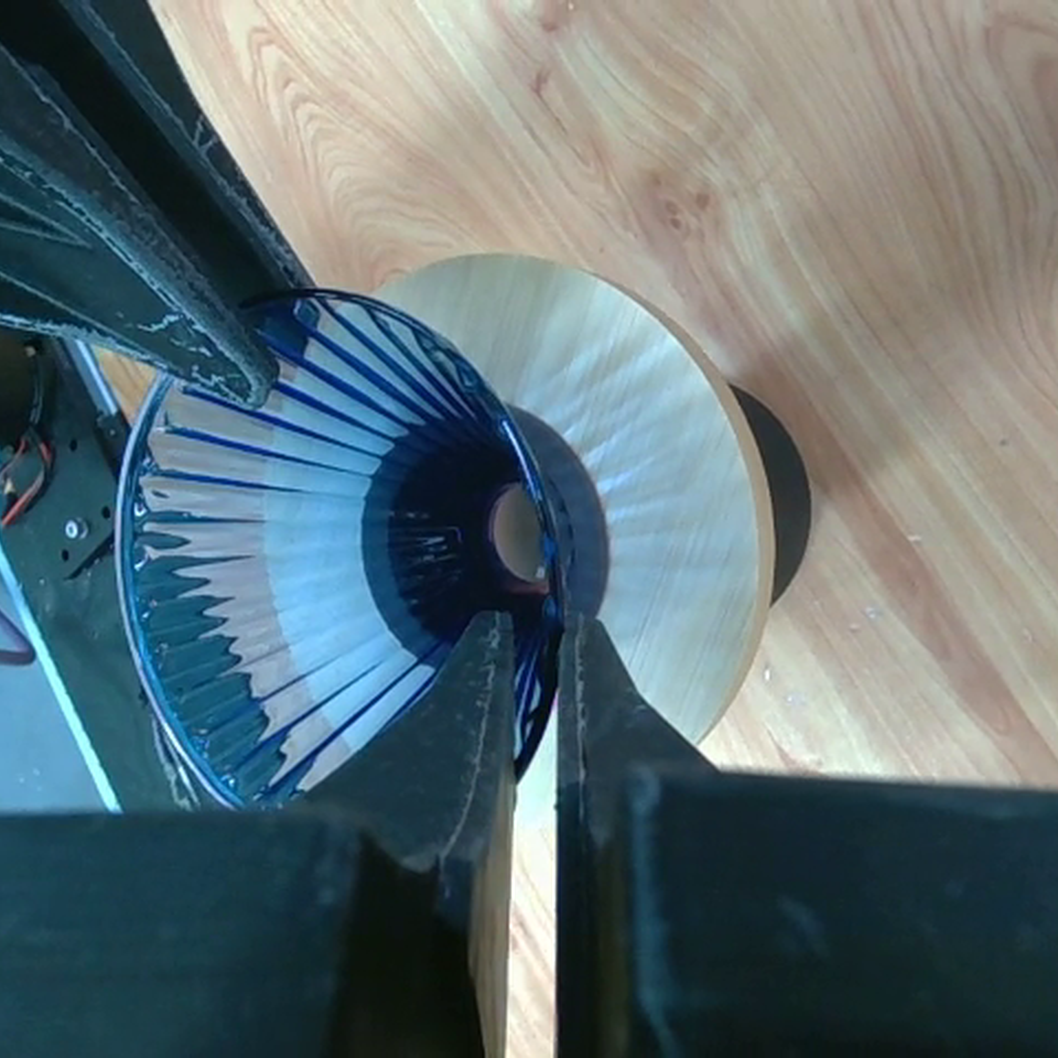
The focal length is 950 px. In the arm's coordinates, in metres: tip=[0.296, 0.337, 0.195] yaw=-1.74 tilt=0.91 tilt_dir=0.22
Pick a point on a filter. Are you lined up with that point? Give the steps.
Filter: at (340, 516)
Going straight down, the gripper lands at: (597, 604)
Gap right in the picture ≈ -0.057 m
Gap up in the picture ≈ 0.017 m
Picture right, in the arm's axes = (cos(yaw), sin(yaw)) = (cos(-1.74), sin(-1.74)) = (-0.168, -0.986)
Picture up, in the arm's axes = (-sin(yaw), cos(yaw)) = (0.986, -0.168)
Move = gap right * picture right + gap up * picture up = -0.057 * (-0.168, -0.986) + 0.017 * (0.986, -0.168) = (0.026, 0.053) m
Goal = tip + move = (0.296, 0.337) + (0.026, 0.053) = (0.322, 0.390) m
Distance to move = sqrt(0.026^2 + 0.053^2) = 0.059 m
Lined up (within 0.02 m)? 0.059 >= 0.02, so no
